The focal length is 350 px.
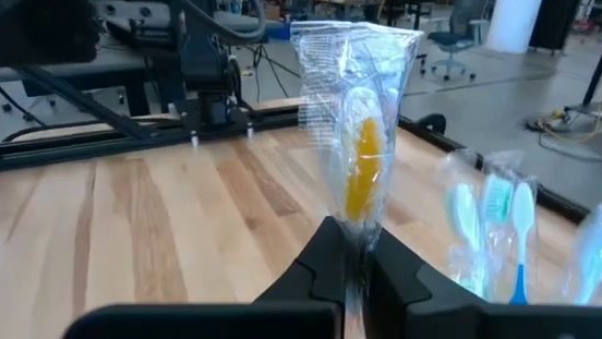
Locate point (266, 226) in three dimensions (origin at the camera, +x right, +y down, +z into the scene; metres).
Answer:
(-0.043, 0.073, 0.458)

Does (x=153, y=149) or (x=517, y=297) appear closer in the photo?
(x=517, y=297)

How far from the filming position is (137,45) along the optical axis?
0.247 meters

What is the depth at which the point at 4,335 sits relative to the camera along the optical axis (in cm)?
31.9

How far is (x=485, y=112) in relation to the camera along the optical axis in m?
3.501

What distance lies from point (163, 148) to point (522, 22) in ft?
21.017

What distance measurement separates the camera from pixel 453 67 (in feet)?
16.269

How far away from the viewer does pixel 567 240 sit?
1.432 ft

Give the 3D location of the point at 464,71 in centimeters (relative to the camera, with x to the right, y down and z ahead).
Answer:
(227.1, -136.5, 483.2)

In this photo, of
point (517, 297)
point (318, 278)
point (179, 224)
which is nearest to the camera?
point (318, 278)

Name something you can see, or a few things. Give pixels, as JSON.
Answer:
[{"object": "clear wrapper", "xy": [351, 219]}]

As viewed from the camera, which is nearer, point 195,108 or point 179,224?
point 179,224

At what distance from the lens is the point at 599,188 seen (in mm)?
2265

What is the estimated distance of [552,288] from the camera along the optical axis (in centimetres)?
36.5

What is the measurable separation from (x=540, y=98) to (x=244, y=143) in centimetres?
440.9

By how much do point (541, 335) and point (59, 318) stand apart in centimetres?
40.6

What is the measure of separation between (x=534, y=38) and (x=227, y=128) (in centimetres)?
655.5

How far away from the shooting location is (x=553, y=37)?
17.813 ft
